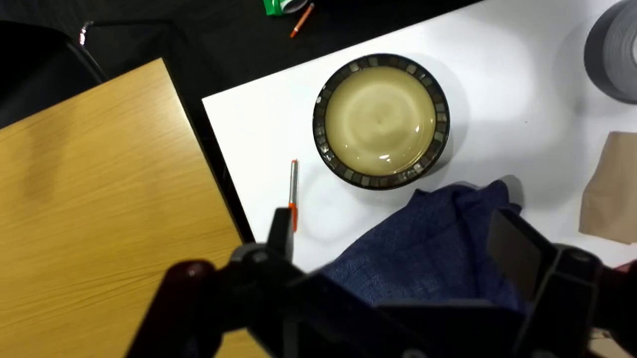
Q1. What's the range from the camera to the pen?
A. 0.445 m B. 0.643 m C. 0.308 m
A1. B.

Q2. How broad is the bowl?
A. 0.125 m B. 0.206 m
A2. B.

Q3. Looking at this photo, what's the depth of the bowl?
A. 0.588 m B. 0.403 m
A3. A.

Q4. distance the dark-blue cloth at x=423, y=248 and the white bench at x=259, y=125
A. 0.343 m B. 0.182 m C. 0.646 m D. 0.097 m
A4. A.

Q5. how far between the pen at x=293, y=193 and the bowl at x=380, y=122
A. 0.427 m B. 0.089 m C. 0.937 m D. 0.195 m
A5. D.

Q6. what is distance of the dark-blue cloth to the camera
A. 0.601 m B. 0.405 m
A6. A.

